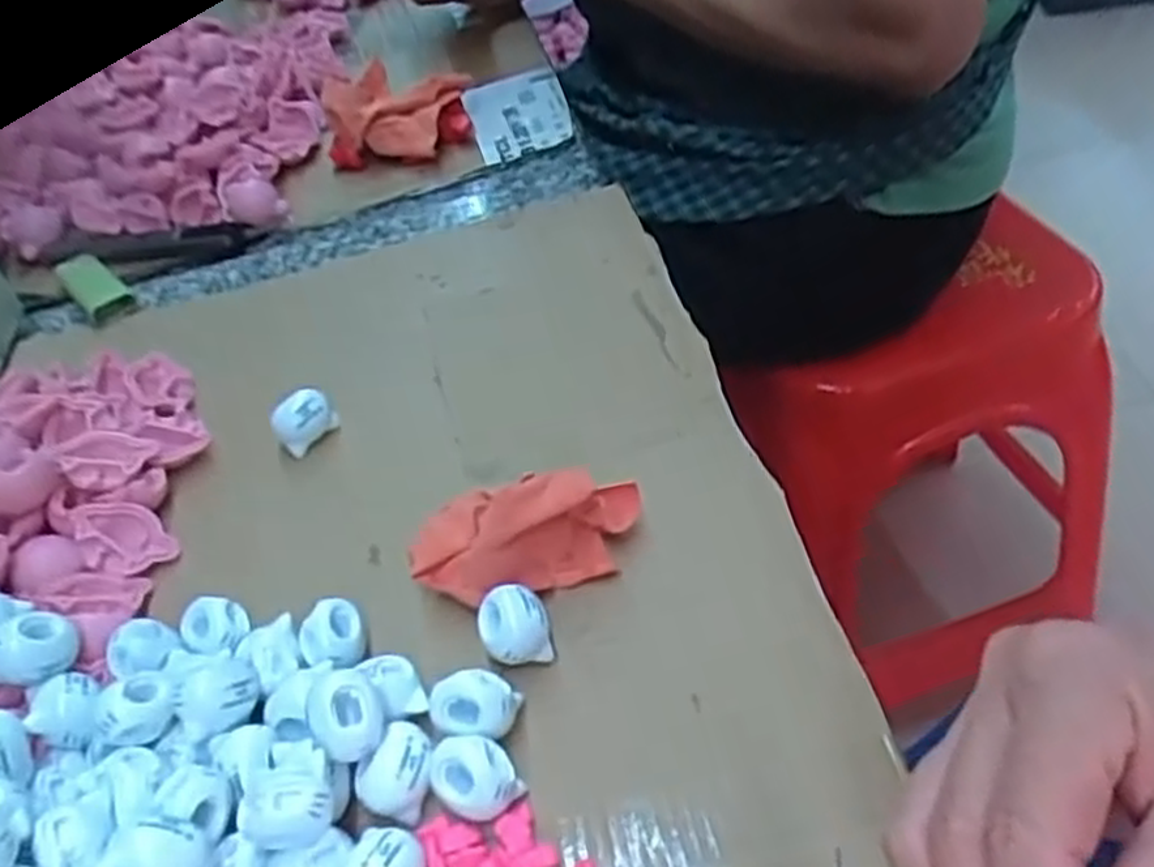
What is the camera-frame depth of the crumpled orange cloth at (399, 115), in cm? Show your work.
Edge pixels: (323, 84), (470, 83)
Physical size across the view ≈ 9.1 cm
Apparent size = √((470 - 323)² + (84 - 83)²) = 147 px
Focal length ≈ 990 px
Distance = focal length · physical size / apparent size = 990 · 9.1 / 147 = 61.3 cm
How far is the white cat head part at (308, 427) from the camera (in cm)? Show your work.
Edge pixels: (277, 440), (328, 398)
Physical size across the view ≈ 2.7 cm
Apparent size = √((328 - 277)² + (440 - 398)²) = 66 px
Distance = focal length · physical size / apparent size = 990 · 2.7 / 66 = 40.5 cm
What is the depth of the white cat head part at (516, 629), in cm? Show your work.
Edge pixels: (516, 584), (516, 666)
Physical size across the view ≈ 2.6 cm
Apparent size = 666 - 584 = 82 px
Distance = focal length · physical size / apparent size = 990 · 2.6 / 82 = 31.4 cm
